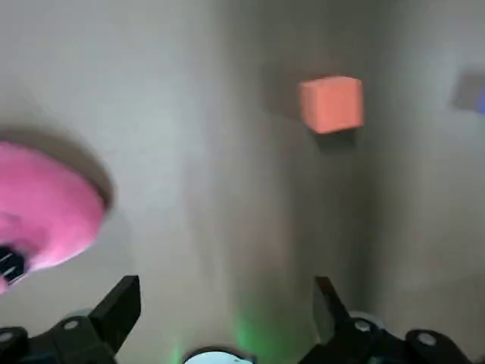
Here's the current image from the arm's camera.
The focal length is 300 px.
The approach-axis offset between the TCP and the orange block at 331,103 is 25.0 cm.
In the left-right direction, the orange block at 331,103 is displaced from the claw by 11.9 cm to the right.
